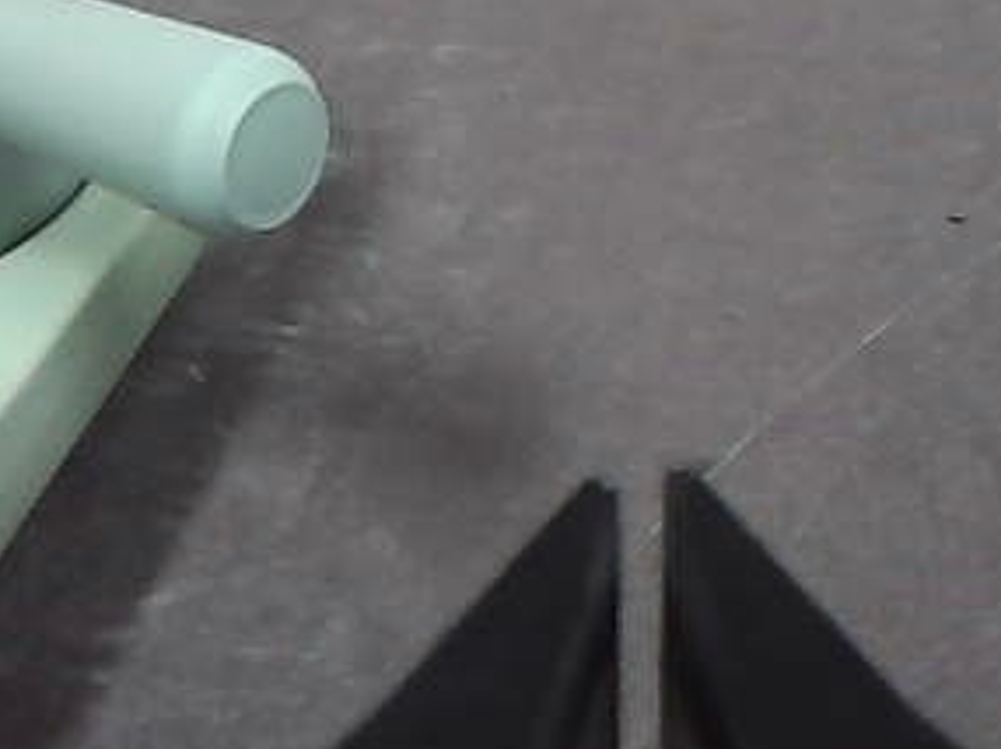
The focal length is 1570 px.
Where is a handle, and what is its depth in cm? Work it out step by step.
Position in the image: (190, 120)
Edge pixels: (71, 165), (117, 3)
Span in the image = sqrt((117 - 71)^2 + (165 - 3)^2) = 168 px
True span ≈ 2.8 cm
Depth = focal length * true span / span in the image = 1570 * 2.8 / 168 = 26.2 cm
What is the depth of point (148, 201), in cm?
25.5
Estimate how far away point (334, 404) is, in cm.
37.3
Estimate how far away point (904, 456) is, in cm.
36.6
